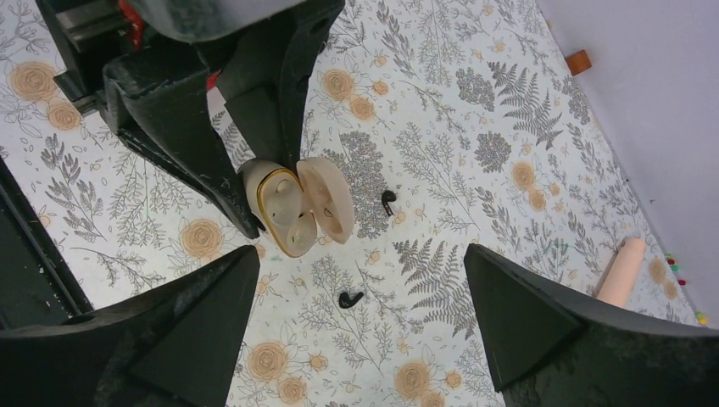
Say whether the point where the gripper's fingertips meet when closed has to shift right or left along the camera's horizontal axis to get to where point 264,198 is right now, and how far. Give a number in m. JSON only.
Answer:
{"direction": "left", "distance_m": 0.042}

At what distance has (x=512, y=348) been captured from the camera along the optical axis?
0.10 meters

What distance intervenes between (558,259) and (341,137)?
0.35 m

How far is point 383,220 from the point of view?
1.464 feet

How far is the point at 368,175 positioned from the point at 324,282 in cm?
13.8

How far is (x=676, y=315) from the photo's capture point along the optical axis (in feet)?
1.93

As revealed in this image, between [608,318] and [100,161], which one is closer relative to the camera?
[608,318]

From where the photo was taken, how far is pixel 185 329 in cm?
9.0

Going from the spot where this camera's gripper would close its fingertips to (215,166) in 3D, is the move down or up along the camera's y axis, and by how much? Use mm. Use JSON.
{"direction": "up", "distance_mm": 34}

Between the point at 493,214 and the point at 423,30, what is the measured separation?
0.878ft

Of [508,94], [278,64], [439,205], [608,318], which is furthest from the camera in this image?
[508,94]

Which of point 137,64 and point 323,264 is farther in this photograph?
point 323,264

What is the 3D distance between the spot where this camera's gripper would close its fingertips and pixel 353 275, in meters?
0.28

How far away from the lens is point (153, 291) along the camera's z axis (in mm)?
95

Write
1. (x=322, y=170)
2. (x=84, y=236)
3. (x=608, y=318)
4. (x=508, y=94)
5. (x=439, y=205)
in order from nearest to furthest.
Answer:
(x=608, y=318) < (x=322, y=170) < (x=84, y=236) < (x=439, y=205) < (x=508, y=94)

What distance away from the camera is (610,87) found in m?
0.56

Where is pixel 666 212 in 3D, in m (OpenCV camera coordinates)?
(0.492, 0.008, 0.587)

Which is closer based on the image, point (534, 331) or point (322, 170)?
point (534, 331)

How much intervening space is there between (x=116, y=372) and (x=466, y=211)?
458 millimetres

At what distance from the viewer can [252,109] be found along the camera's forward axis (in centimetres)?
16.5

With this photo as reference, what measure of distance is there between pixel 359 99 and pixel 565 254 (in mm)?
368

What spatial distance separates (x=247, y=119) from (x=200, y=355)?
0.11m

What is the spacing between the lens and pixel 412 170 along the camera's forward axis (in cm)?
46.7

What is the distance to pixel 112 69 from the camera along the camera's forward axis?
85mm

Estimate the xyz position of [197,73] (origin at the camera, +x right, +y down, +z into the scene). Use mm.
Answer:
(-42, -34, 93)

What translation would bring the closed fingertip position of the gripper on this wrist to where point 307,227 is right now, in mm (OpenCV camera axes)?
(-26, -8, 31)

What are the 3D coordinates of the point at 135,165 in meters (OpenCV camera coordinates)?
(-0.231, -0.042, 0.369)
